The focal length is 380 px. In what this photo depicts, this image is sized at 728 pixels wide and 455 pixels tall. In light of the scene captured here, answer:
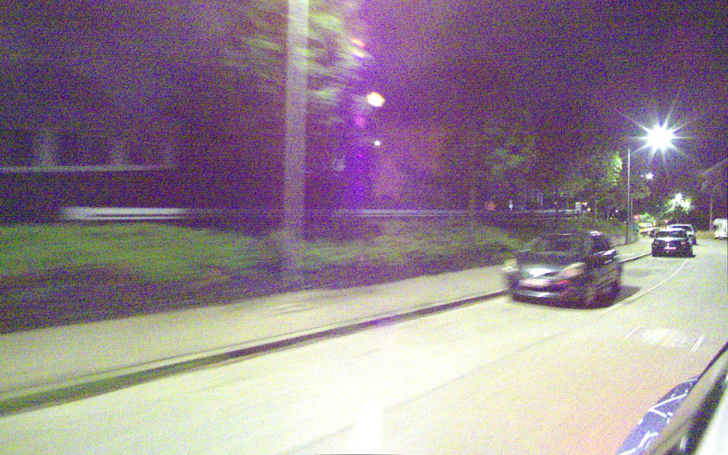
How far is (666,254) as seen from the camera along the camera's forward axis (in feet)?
67.3

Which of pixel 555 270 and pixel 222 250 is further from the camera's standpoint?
pixel 222 250

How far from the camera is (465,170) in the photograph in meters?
17.7

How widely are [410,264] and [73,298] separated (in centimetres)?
812

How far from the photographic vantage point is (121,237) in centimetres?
858

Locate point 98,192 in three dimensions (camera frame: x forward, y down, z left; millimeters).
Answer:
(16457, -1297, 11406)

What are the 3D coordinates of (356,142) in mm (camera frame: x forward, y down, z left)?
(10525, -2175, 60)

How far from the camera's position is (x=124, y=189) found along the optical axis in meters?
17.0

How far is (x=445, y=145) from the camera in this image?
17.1 meters

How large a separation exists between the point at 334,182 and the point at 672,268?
61.8 ft

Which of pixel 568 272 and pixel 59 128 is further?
pixel 59 128

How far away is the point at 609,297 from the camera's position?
27.1 ft

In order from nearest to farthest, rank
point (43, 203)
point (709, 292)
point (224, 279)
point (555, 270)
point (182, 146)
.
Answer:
point (555, 270)
point (224, 279)
point (709, 292)
point (43, 203)
point (182, 146)

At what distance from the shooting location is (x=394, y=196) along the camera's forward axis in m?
27.1

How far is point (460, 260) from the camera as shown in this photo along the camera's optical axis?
13.0 meters

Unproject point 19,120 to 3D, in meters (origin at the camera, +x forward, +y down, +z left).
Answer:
(14.96, -3.95, 13.50)

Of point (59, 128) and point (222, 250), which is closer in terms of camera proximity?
point (222, 250)

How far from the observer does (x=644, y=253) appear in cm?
1999

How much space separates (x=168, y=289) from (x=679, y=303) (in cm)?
994

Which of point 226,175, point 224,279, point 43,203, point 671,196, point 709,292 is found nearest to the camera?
point 224,279

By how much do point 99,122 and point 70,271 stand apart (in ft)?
42.1

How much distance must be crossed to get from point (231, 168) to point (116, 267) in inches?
539

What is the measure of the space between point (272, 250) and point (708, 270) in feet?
48.2
